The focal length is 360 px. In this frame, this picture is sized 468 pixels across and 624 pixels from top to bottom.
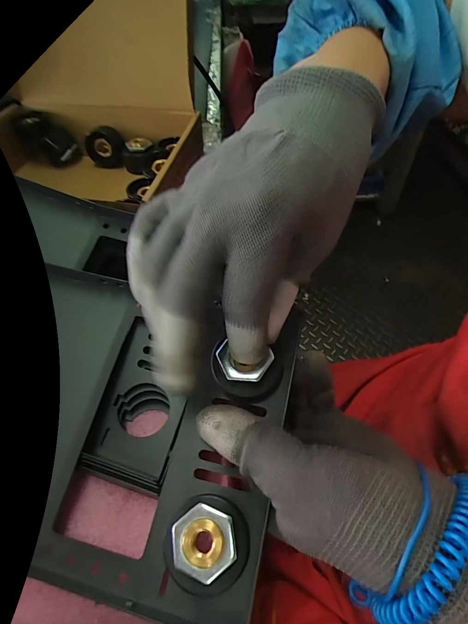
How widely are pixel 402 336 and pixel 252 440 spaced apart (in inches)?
44.99

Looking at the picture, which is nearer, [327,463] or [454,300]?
[327,463]

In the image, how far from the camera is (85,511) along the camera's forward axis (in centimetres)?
19.7

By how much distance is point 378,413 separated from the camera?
1.120 feet

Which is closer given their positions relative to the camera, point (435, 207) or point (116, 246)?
point (116, 246)

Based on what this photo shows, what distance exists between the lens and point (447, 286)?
4.376 feet

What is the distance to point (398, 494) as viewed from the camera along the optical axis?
13.3cm

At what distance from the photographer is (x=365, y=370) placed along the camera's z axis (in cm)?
41.7

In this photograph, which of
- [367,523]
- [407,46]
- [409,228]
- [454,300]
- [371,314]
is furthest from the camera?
[409,228]

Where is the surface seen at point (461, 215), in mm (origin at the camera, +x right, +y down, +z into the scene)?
(910, -387, 1457)

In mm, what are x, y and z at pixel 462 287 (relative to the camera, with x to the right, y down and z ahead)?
(846, -92, 1349)

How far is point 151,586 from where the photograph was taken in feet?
0.530

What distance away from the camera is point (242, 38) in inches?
32.89

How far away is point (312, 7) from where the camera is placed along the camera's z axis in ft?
0.793

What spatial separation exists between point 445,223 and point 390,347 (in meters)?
0.678

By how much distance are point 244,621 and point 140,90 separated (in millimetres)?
458

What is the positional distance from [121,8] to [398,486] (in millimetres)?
413

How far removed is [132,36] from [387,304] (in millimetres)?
1153

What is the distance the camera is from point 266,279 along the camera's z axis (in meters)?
0.146

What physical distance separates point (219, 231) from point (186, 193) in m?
0.038

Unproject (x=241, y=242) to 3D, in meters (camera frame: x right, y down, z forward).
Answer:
(0.003, -0.027, 0.141)

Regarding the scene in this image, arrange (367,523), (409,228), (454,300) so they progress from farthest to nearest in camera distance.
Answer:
(409,228) > (454,300) > (367,523)

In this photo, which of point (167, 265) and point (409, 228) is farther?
point (409, 228)
